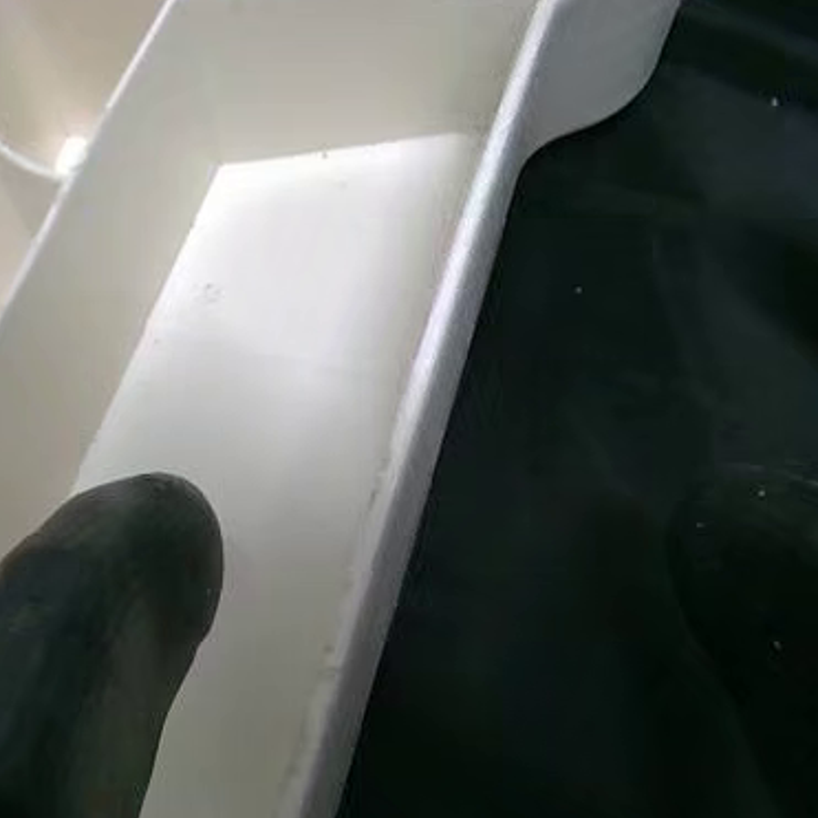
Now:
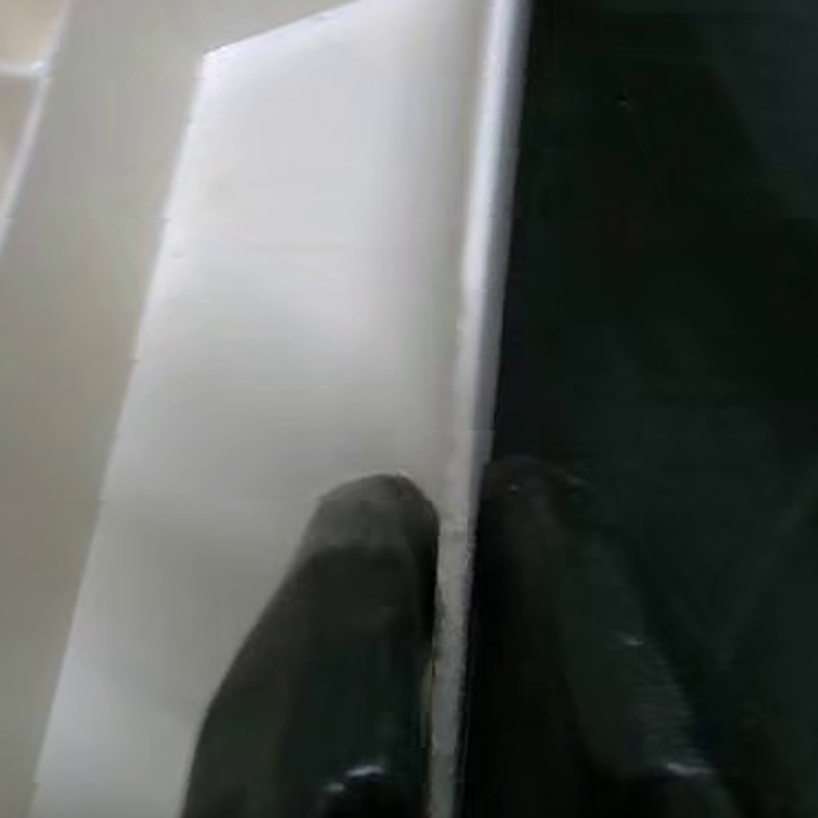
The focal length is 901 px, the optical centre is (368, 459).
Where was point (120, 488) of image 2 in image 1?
hidden
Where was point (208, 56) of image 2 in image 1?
[221, 169]
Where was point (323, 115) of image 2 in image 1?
[317, 247]
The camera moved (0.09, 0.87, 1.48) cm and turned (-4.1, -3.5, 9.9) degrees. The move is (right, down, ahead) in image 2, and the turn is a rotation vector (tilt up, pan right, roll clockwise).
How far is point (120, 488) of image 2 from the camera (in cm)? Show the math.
In image 1: hidden, so can't triangulate
Estimated depth ≈ 14.4 cm
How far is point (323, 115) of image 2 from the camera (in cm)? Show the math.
In image 1: (317, 247)
Lens distortion: small
With the camera's turn undone = (317, 247) rotated by (4.1, 3.5, -9.9) degrees = (330, 186)
Parallax in y = 186 − 115 = 71 px
Pixels from centre = 186 − 459 = -273 px
Depth = (focal length × move down − pixels from centre × move ahead) ÷ parallax = (901 × 0.87 − (-273) × 1.48) ÷ 71 = (783.87 − (-404.04)) ÷ 71 = 1187.91 ÷ 71 = 16.7 cm
